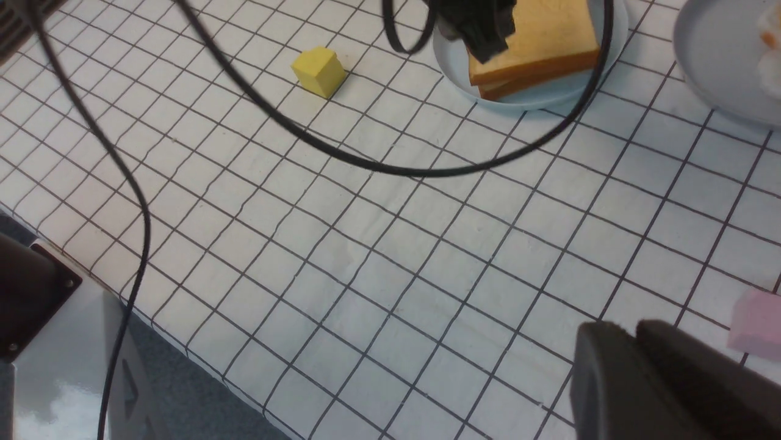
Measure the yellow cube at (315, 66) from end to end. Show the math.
True span ≈ 4.9 cm
Edges: (302, 53), (337, 88)
Apparent span = √((337 − 302)² + (88 − 53)²) = 49 px
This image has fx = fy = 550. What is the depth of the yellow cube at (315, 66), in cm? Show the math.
Depth = focal length × true span / apparent span = 550 × 4.9 / 49 = 55.0 cm
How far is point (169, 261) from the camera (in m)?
0.536
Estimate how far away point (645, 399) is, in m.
0.087
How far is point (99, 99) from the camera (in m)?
0.665
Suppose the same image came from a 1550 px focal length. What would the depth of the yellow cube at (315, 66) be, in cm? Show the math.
Depth = focal length × true span / apparent span = 1550 × 4.9 / 49 = 155.0 cm
